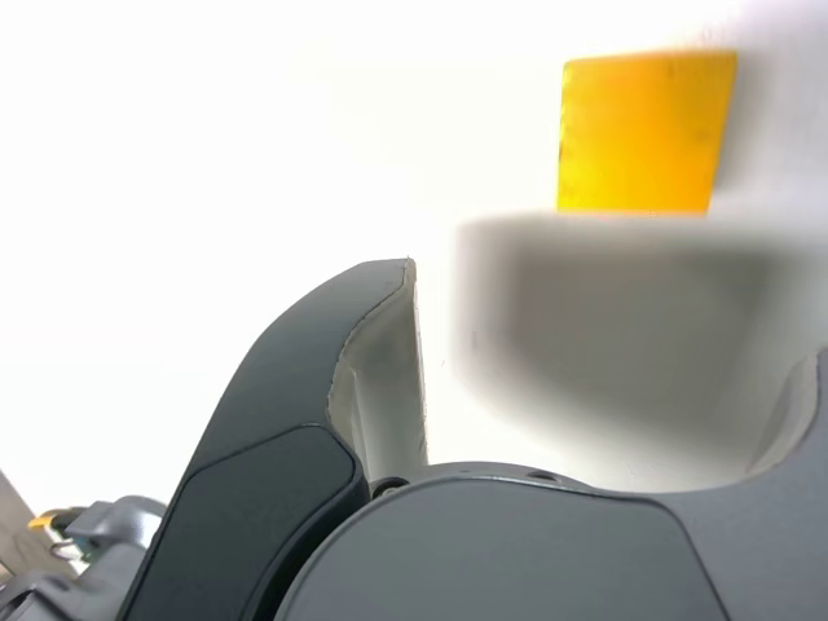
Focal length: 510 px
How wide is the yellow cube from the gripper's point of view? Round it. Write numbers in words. Four centimetres.
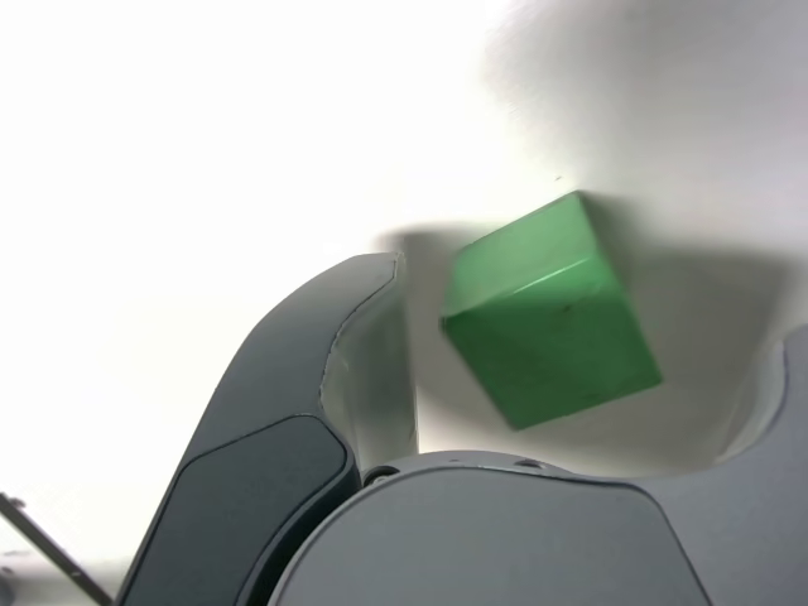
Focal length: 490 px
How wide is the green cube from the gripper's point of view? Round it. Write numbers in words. Four centimetres.
